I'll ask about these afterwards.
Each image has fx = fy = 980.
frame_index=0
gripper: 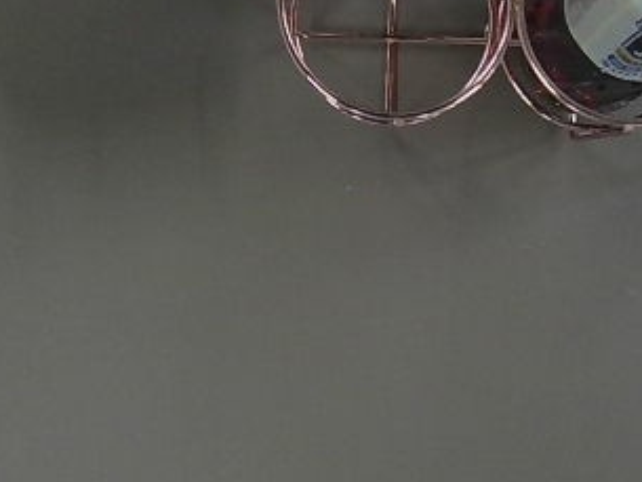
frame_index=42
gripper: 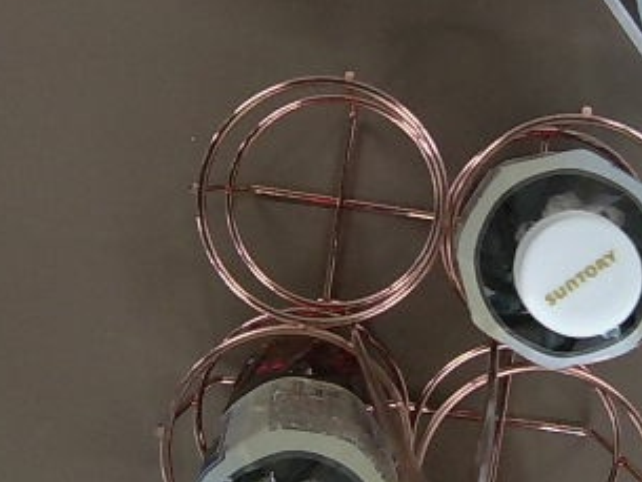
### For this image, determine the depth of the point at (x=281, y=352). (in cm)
40.4

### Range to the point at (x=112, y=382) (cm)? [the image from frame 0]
49.1

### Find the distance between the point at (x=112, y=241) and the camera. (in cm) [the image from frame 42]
46.2

